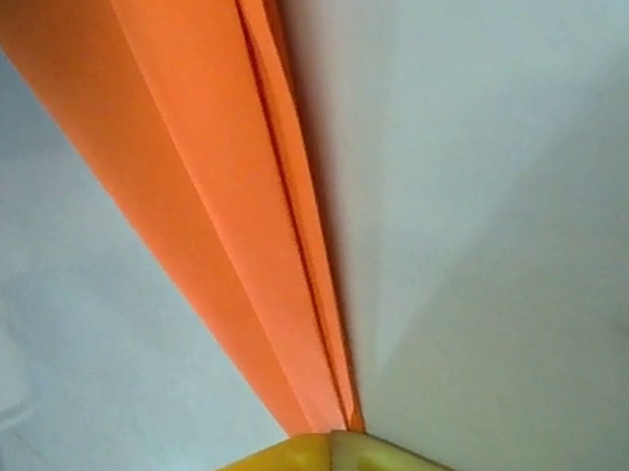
Query: Could you check which is nearer to the camera, point 501,434 or point 291,432?
Result: Point 501,434.
Query: Could you check which is nearer to the camera, point 56,340 or point 498,283?
Result: Point 498,283.
Query: Could you check which is nearer to the camera, point 399,370 or point 150,355?
Result: Point 399,370.
Query: Is point 299,276 less than 2 inches away from where the picture was taken? Return a boolean.
Result: False
Query: Report the point-to-point distance between point 291,432 and point 56,340. Measure in inches.
Result: Approx. 4.1 inches.
Query: Could you work out the distance between point 150,355 and point 299,276 in inches?
Result: Approx. 2.5 inches.
